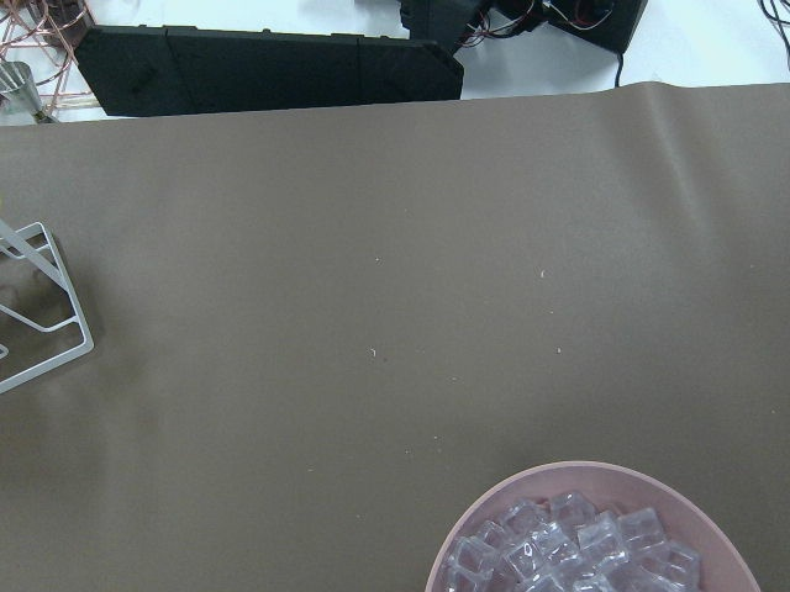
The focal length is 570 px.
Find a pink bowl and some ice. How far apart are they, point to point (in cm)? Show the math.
Pink bowl: at (615, 487), depth ≈ 36.8 cm
Ice: at (572, 508), depth ≈ 38.3 cm
Gap across the image ≈ 3.0 cm
Depth gap = 38.3 - 36.8 = 1.5 cm
Total distance = sqrt(gap across the image^2 + depth gap^2) = sqrt(3.0^2 + 1.5^2) = 3.4 cm
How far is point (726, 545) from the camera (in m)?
0.332
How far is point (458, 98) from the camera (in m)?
0.608
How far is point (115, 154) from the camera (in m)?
0.548
